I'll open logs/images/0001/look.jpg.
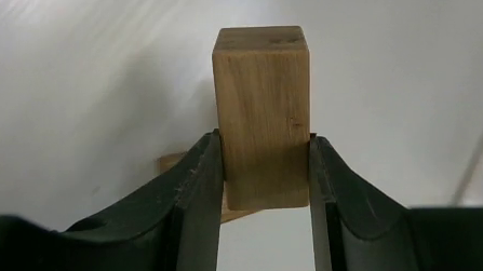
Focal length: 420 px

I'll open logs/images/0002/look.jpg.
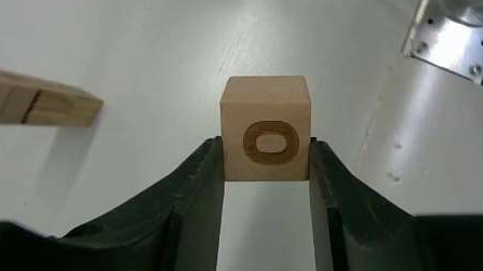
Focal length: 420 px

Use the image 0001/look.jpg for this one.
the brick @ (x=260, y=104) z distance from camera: 13.5 cm
